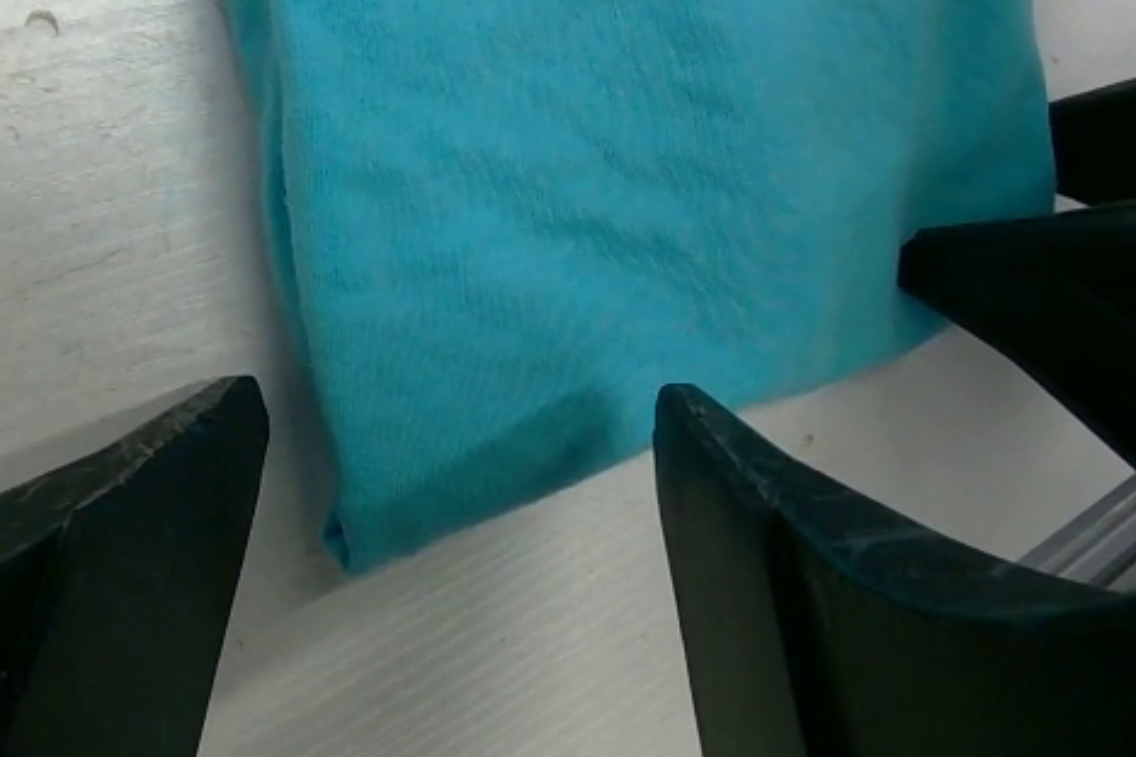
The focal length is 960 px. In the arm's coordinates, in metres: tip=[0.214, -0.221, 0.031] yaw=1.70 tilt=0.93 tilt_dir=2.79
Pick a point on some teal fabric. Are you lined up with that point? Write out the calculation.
Teal fabric: at (632, 20)
Going straight down, the gripper lands at: (451, 402)
Offset right in the image ≈ 0.032 m
Offset up in the image ≈ 0.061 m
Image right, in the arm's axes = (cos(yaw), sin(yaw)) = (cos(1.70), sin(1.70)) = (-0.129, 0.992)
Image up, in the arm's axes = (-sin(yaw), cos(yaw)) = (-0.992, -0.129)
Move = offset right × image right + offset up × image up = 0.032 × (-0.129, 0.992) + 0.061 × (-0.992, -0.129) = (-0.065, 0.024) m
Goal = tip + move = (0.214, -0.221) + (-0.065, 0.024) = (0.149, -0.197) m
Distance to move = √((-0.065)² + 0.024²) = 0.069 m
Lined up (within 0.02 m)? 0.069 ≥ 0.02, so no
